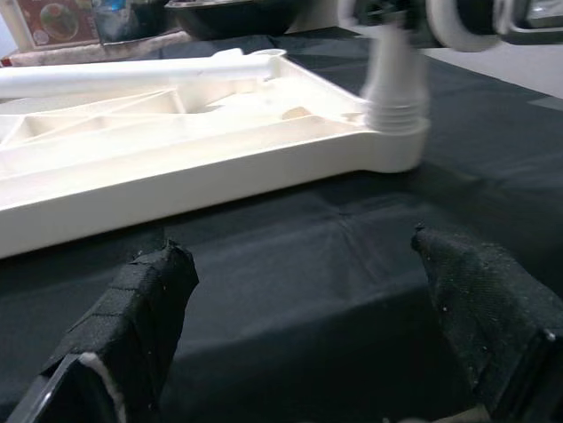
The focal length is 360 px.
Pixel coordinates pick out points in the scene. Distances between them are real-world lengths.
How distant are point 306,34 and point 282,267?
31.72 inches

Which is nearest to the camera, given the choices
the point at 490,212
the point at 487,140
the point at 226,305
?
the point at 226,305

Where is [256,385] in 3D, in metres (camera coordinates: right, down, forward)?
(-0.011, 0.076, 0.158)

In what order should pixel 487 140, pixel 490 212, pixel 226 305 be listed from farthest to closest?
pixel 487 140
pixel 490 212
pixel 226 305

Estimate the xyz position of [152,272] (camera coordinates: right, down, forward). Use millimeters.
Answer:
(-29, 14, 80)

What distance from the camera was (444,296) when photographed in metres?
0.09

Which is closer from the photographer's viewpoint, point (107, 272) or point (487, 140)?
point (107, 272)

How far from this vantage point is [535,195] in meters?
0.24

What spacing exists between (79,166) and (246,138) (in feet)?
0.38

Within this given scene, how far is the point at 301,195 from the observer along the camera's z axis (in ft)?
0.85

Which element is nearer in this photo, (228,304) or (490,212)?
(228,304)

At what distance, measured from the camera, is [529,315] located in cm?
6.1

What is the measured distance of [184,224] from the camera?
239 millimetres

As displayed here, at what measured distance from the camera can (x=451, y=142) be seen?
32.6 centimetres

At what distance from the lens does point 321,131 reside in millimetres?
282

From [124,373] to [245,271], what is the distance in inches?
5.37

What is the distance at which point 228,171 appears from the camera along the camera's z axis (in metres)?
0.24

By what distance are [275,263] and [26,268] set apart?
14.6cm

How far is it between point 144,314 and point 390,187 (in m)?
0.22

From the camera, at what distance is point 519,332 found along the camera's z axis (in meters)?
0.06

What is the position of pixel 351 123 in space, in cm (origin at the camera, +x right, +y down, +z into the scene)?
(5.4, -6.8, 28.0)

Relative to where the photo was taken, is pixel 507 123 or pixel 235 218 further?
pixel 507 123
